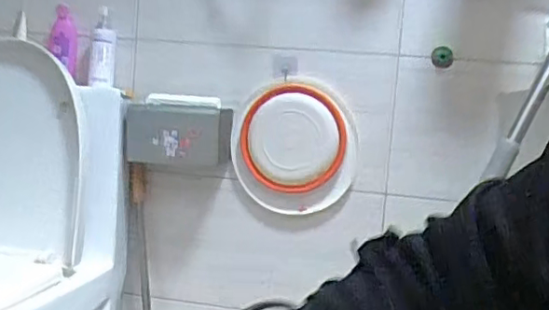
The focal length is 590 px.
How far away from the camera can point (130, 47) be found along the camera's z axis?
1273 mm

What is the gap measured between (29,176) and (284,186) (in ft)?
1.724

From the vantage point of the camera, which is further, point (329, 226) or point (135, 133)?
point (329, 226)

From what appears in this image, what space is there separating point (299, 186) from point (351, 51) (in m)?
0.305

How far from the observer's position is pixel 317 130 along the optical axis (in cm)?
119.7

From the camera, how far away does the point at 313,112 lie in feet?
3.957

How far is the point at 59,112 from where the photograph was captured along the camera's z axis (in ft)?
3.846

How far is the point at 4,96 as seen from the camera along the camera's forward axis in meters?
1.181

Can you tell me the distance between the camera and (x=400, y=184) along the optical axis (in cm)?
125.6

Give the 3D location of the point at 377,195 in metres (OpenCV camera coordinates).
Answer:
(0.222, 0.088, 1.260)

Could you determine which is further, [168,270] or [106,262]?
[168,270]

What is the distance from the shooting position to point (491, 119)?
125.6 cm

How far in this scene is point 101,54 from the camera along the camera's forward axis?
4.200 feet

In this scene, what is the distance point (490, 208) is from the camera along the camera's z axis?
0.299 meters

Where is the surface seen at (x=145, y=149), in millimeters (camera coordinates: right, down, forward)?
(-262, -10, 1197)

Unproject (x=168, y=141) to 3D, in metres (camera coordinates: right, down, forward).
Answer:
(-0.213, -0.027, 1.179)

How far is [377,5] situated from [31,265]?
2.861ft

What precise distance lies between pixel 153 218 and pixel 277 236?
280 millimetres

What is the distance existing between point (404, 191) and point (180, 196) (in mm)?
491

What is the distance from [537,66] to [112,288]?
101.5 centimetres

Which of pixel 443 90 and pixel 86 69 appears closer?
pixel 443 90
